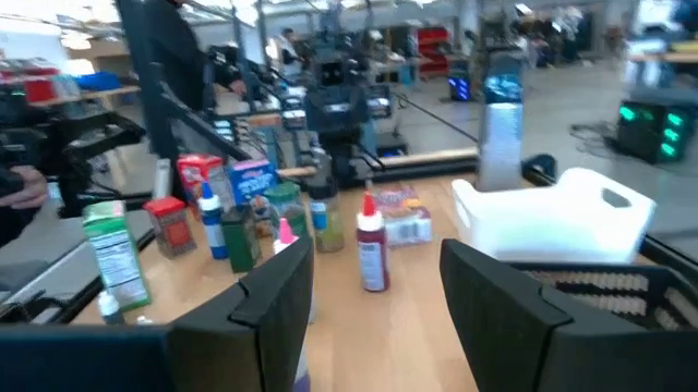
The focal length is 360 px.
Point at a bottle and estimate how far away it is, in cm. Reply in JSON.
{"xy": [372, 237], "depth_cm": 39.8}
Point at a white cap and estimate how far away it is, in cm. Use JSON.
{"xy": [107, 303], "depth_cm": 39.9}
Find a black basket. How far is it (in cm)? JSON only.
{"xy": [644, 293], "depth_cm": 32.9}
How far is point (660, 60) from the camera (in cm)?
305.8
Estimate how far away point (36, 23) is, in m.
3.586
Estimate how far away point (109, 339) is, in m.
0.035
